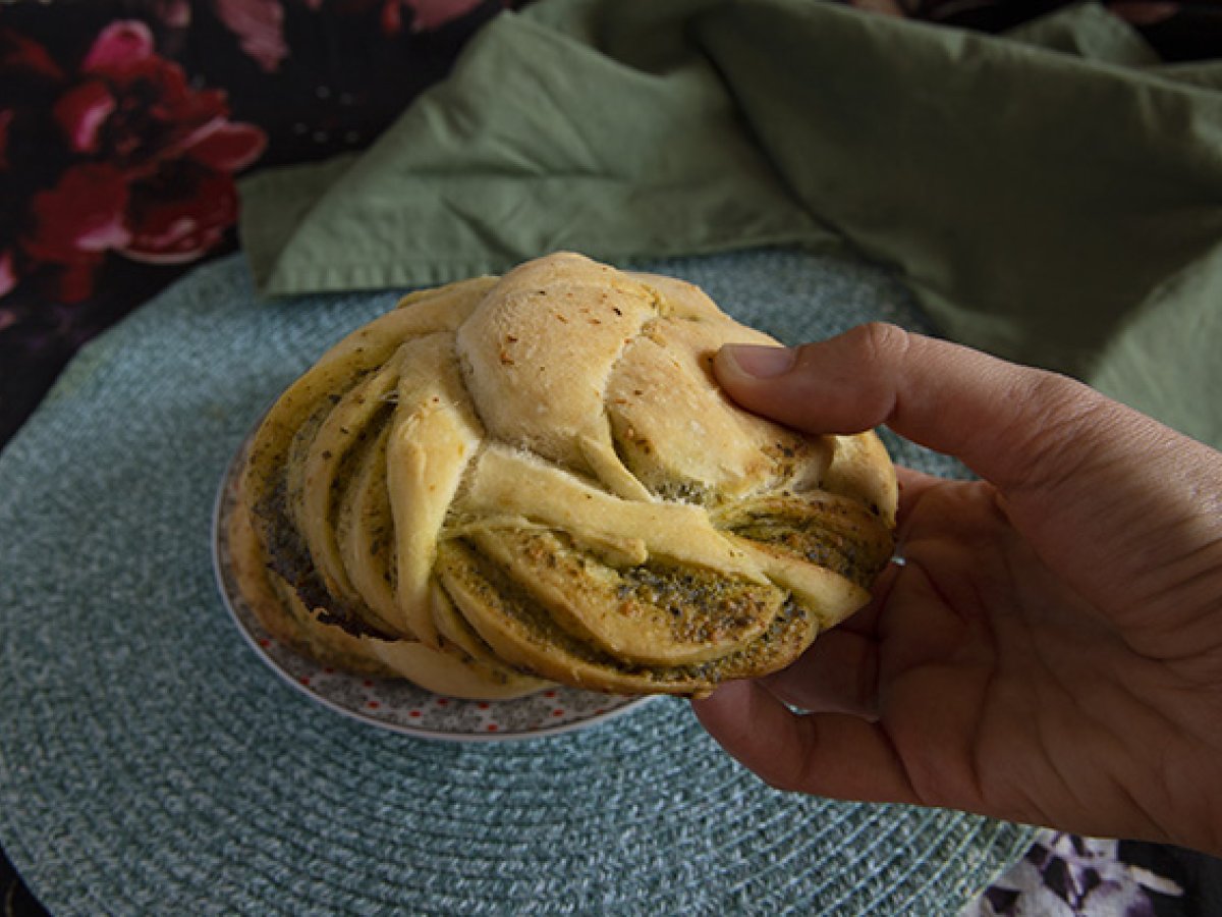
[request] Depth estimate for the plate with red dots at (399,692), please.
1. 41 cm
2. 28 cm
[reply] 1
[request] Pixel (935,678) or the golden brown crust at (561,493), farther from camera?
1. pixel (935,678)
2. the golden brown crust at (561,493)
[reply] 1
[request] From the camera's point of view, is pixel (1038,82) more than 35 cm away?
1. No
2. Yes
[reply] 2
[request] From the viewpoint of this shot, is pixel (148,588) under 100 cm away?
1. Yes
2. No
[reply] 1
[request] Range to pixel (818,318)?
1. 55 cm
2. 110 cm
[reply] 1
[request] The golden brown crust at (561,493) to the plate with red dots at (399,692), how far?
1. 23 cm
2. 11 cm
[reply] 2
